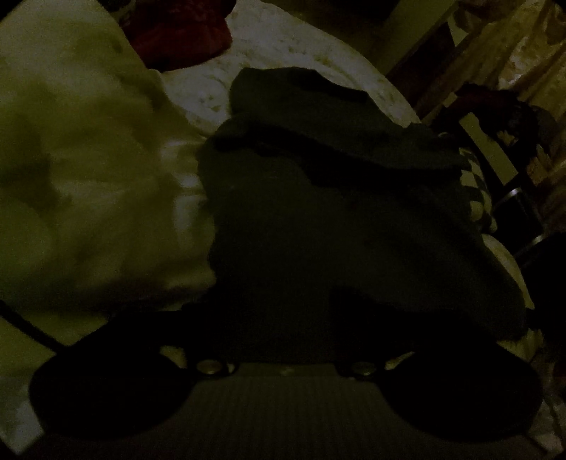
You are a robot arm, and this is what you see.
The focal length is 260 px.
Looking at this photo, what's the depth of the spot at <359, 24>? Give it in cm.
Close to 148.5 cm.
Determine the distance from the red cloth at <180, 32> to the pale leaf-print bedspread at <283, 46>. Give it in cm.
Just about 34.8 cm.
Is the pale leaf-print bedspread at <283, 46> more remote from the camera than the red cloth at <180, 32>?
yes
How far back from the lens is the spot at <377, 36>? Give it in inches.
The camera is 63.2 in from the spot at <377, 36>.
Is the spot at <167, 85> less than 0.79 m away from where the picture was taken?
yes
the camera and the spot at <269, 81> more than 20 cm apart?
yes
